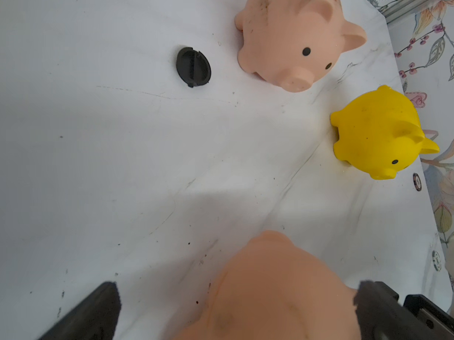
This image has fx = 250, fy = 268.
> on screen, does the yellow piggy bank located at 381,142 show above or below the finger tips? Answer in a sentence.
The yellow piggy bank located at 381,142 appears above the finger tips in the photo.
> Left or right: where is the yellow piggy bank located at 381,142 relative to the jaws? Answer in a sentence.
To line up with the yellow piggy bank located at 381,142, the gripper must shift right.
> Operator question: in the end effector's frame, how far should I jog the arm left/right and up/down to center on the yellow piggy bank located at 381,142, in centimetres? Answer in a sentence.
The gripper should go 17.9 centimetres to the right and 3.8 centimetres down.
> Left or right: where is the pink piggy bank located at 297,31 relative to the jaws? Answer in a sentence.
To line up with the pink piggy bank located at 297,31, the gripper must shift right.
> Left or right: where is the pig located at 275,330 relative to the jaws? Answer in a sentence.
To line up with the pig located at 275,330, the gripper must shift right.
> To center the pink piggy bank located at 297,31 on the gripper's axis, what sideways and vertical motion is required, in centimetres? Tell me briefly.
Go 5.1 centimetres to the right and 8.1 centimetres up.
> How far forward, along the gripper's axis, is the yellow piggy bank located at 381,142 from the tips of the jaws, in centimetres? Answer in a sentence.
Along the gripper's pointing direction, the yellow piggy bank located at 381,142 lies ahead of the fingertips by 22.4 centimetres.
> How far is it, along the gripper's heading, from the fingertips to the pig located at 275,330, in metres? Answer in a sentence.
The approach-axis offset between the TCP and the pig located at 275,330 is 0.013 metres.
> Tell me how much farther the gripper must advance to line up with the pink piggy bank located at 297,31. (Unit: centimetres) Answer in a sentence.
Only counting the approach direction, the pink piggy bank located at 297,31 is forward of the fingertip plane by 17.8 centimetres.
